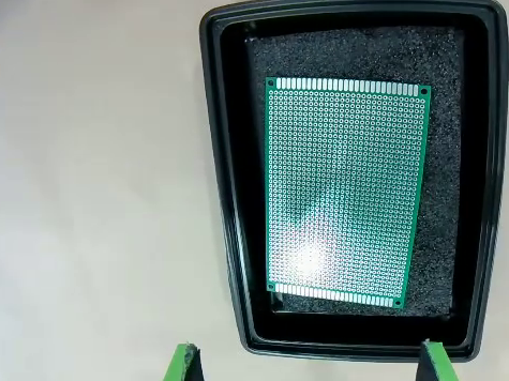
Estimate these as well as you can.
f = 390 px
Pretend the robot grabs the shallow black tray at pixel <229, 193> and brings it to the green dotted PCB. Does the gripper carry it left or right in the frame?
Right

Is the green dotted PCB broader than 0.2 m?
No

